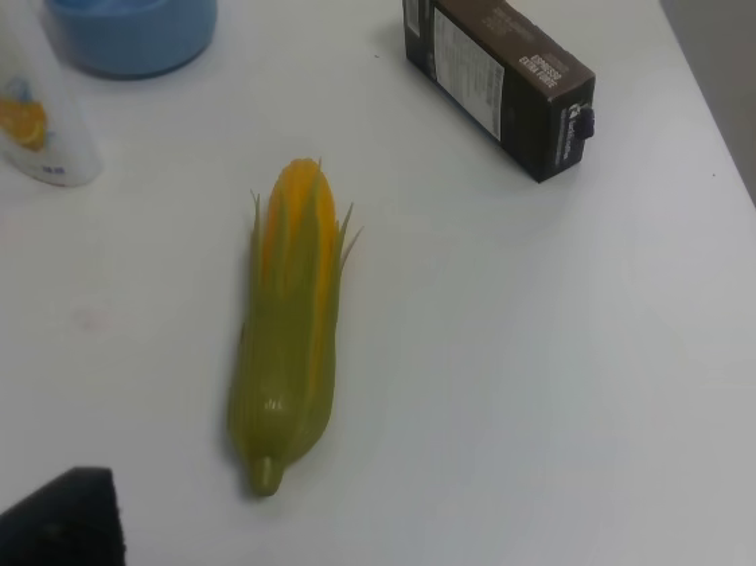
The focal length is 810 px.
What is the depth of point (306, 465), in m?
0.386
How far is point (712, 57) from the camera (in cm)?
79.4
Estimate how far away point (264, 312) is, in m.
0.389
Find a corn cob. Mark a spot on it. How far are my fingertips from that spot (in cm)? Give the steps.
Where the fingertips would meet: at (459, 535), depth ≈ 12.0 cm
Corn cob: at (285, 326), depth ≈ 38.1 cm
Ahead = object depth - fingertip depth = 38.1 - 12.0 = 26.1 cm
Right of the fingertips ≈ -7.1 cm
Down from the fingertips ≈ -3.2 cm
Total distance = √(ahead² + right² + down²) = √(26.1² + (-7.1)² + (-3.2)²) = 27.2 cm
